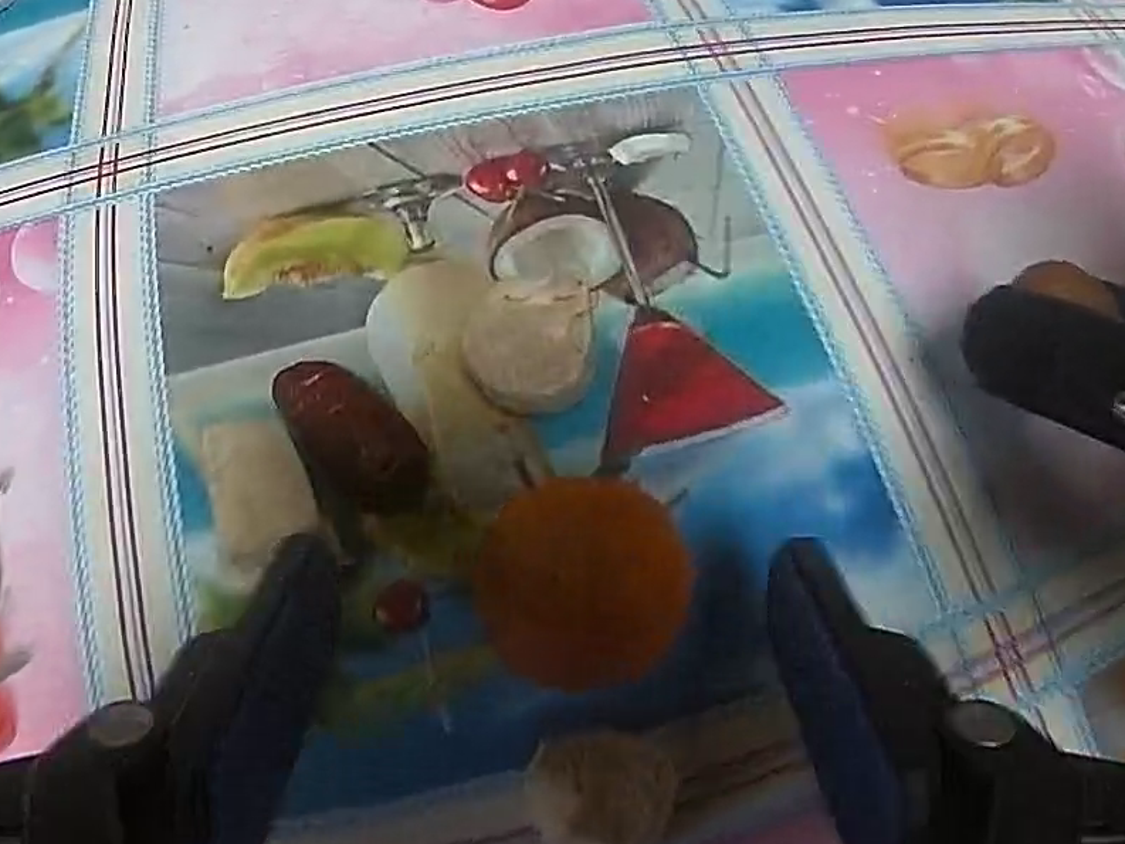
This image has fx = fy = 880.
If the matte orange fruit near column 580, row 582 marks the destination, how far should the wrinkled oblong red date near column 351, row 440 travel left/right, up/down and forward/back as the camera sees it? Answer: Right 3.8 cm / down 1.5 cm / back 3.1 cm
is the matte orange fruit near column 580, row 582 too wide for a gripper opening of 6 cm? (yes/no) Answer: No
